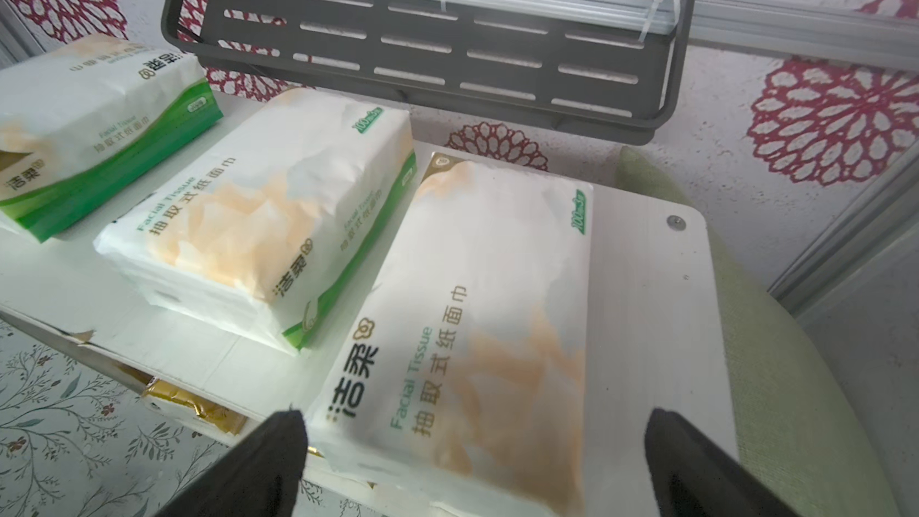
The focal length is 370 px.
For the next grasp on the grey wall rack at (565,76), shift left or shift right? right
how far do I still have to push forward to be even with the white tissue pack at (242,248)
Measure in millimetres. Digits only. 67
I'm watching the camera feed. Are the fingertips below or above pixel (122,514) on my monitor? above
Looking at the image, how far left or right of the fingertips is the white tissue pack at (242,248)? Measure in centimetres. left 9.5
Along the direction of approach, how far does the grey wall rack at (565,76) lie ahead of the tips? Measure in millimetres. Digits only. 312
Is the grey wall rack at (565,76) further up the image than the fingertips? yes
